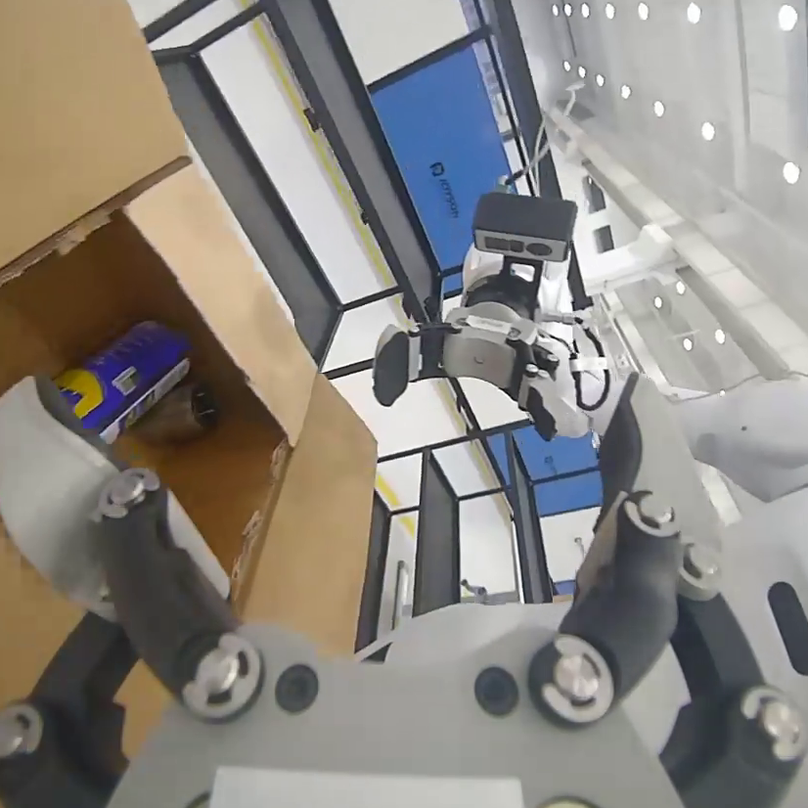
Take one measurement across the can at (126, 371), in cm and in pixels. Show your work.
True span: about 6.0 cm
Edge pixels: (109, 345), (150, 407)
Apparent span = sqrt((150 - 109)^2 + (407 - 345)^2) = 74 px
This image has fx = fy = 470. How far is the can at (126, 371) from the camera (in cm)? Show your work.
Distance = focal length * true span / apparent span = 470 * 6.0 / 74 = 38.1 cm
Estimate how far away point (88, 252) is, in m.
0.411
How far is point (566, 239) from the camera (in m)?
0.302
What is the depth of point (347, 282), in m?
2.927
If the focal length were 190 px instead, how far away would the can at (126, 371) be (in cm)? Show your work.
Distance = focal length * true span / apparent span = 190 * 6.0 / 74 = 15.4 cm
